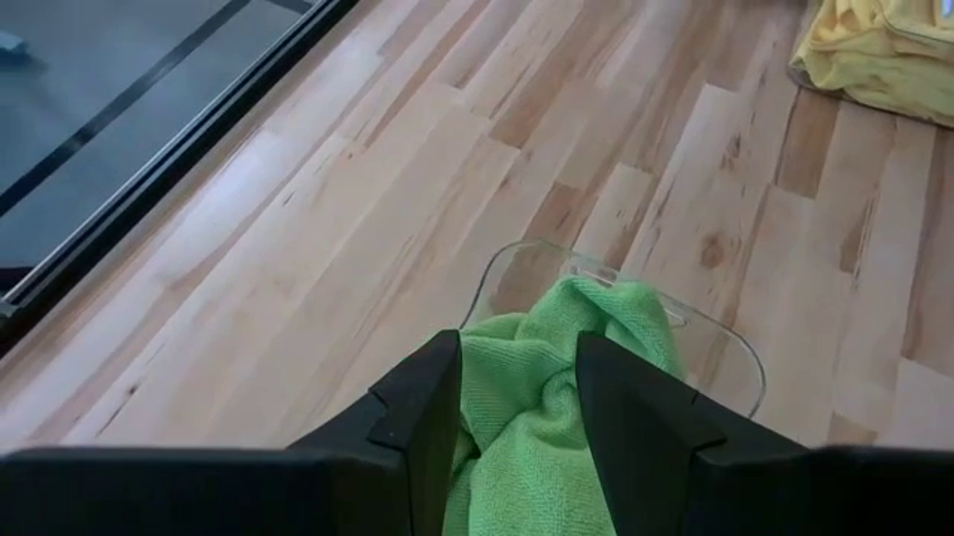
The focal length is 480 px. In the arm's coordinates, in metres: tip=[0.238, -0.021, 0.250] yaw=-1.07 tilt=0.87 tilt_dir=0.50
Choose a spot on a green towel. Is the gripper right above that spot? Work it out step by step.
Green towel: at (525, 486)
Where the gripper would land: (503, 463)
Error right in the image ~ 0.011 m
Error up in the image ~ -0.012 m
Image right, in the arm's axes = (cos(yaw), sin(yaw)) = (cos(-1.07), sin(-1.07)) = (0.480, -0.877)
Image up, in the arm's axes = (-sin(yaw), cos(yaw)) = (0.877, 0.480)
Move = error right * image right + error up * image up = 0.011 * (0.480, -0.877) + (-0.012) * (0.877, 0.480) = (-0.005, -0.015) m
Target = tip + move = (0.238, -0.021) + (-0.005, -0.015) = (0.233, -0.036) m
Distance to move = sqrt((-0.005)**2 + (-0.015)**2) = 0.016 m
Lined up (within 0.02 m)? 0.016 < 0.02, so yes
